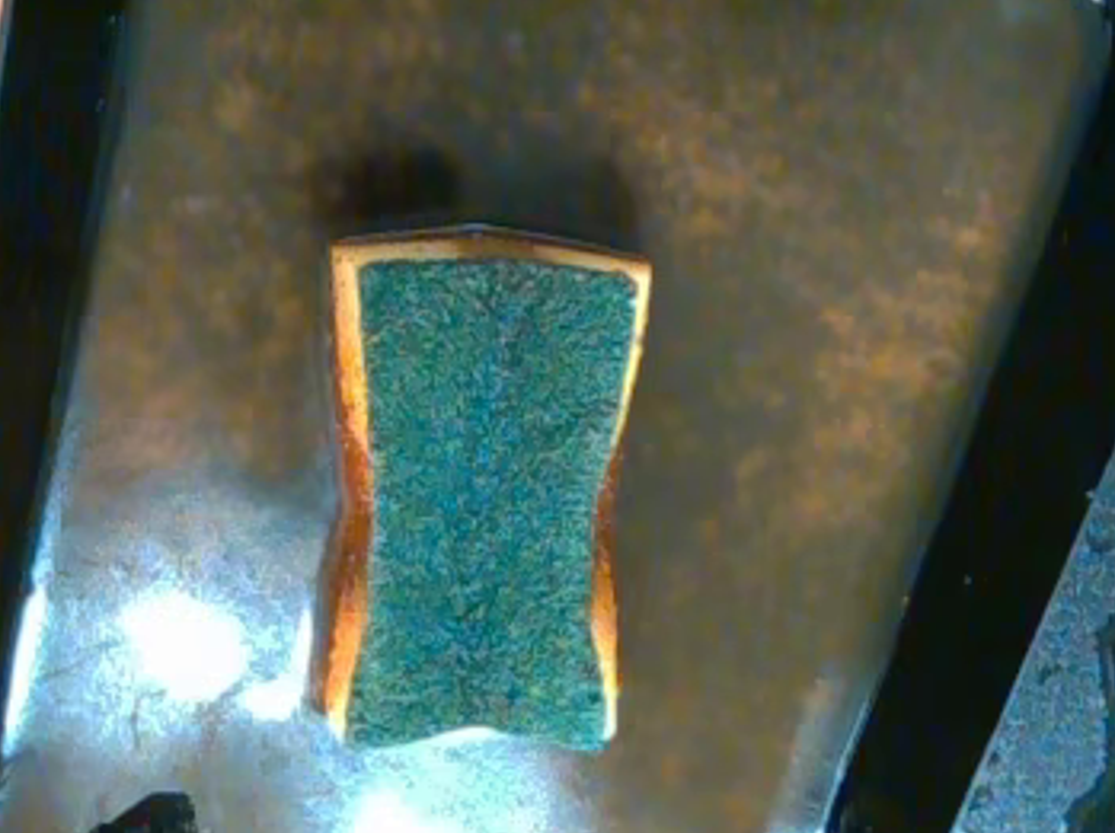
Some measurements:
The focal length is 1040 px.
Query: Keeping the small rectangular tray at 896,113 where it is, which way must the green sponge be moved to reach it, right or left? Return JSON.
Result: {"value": "right"}
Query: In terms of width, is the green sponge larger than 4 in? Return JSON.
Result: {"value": false}
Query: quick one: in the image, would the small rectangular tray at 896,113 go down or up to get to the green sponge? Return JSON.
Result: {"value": "down"}
